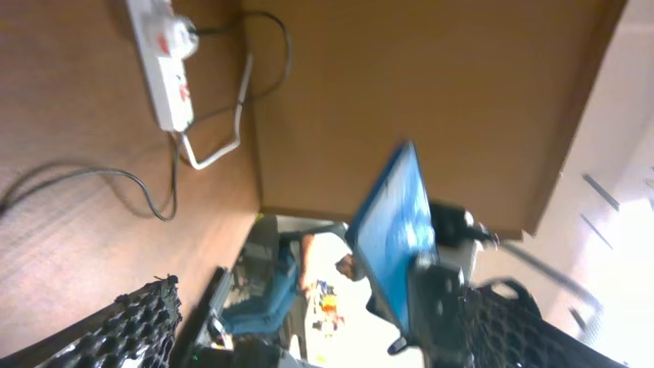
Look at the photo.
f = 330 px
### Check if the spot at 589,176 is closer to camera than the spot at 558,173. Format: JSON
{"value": false}

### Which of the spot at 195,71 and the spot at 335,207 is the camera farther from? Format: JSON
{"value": "spot at 335,207"}

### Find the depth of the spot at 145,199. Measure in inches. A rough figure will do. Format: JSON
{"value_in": 18}

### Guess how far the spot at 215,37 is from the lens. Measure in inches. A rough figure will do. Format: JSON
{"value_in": 25}

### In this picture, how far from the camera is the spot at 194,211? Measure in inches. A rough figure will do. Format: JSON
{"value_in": 23}

